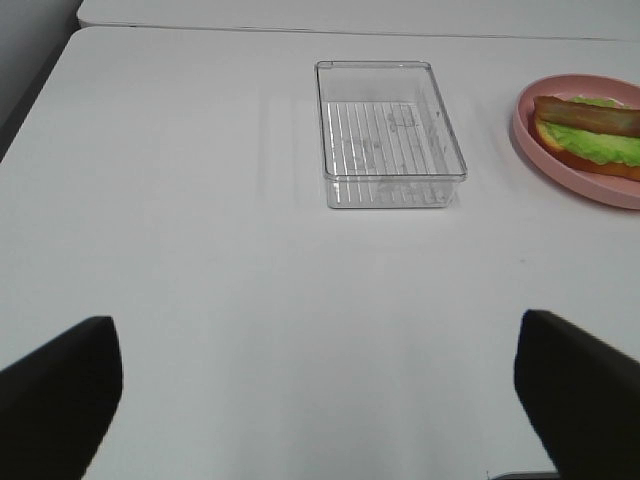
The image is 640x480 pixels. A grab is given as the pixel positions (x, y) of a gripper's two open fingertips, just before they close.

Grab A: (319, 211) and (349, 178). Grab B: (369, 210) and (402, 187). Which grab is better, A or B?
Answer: A

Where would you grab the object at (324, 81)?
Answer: [[416, 131], [456, 130]]

